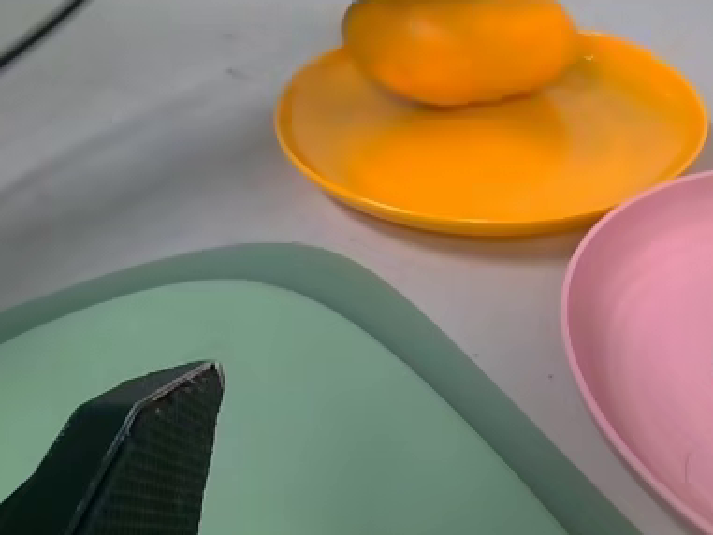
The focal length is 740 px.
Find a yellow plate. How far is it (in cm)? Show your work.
Position in the image: (543, 163)
Edges: (285, 151), (707, 125)
Size in pixels = sqrt((707 - 285)^2 + (151 - 125)^2) = 423 px
Actual size: about 18.8 cm
Depth = focal length * actual size / size in pixels = 740 * 18.8 / 423 = 32.9 cm
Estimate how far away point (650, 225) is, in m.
0.280
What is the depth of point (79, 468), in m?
0.068
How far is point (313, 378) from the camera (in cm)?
23.9
